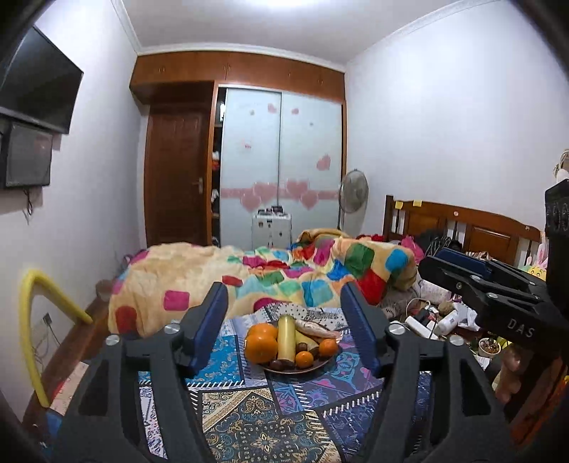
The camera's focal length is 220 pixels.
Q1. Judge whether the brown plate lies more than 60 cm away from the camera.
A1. Nope

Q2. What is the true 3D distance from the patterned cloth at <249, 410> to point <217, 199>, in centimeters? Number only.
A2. 211.8

